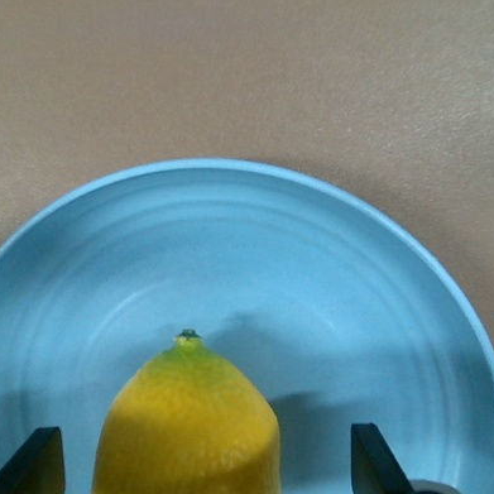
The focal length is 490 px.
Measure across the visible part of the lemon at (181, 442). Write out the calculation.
True span ≈ 5.4 cm
Endpoints: (99, 442), (279, 442)
Span in pixels = 279 - 99 = 180 px
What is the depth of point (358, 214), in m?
0.15
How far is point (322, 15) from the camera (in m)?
0.17
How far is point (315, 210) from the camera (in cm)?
16.0
